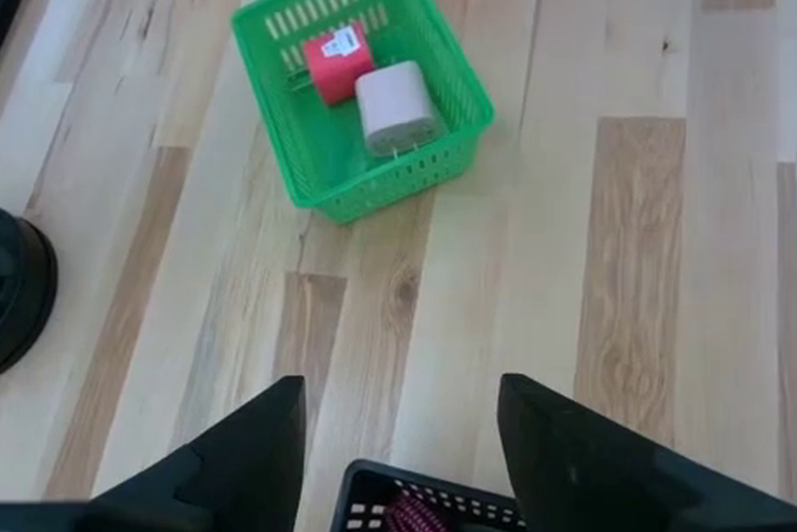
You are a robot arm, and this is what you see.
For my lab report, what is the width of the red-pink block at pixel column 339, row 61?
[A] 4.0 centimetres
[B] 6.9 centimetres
[A] 4.0 centimetres

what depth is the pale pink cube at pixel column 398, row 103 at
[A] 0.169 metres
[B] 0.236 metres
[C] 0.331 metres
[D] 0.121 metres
[C] 0.331 metres

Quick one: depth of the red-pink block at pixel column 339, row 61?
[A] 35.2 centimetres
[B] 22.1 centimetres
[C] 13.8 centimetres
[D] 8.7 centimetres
[A] 35.2 centimetres

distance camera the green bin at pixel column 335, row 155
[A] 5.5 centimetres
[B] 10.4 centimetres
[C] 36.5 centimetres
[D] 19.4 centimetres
[C] 36.5 centimetres

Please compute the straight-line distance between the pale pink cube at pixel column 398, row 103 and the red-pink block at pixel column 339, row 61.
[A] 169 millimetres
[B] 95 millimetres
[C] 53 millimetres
[C] 53 millimetres

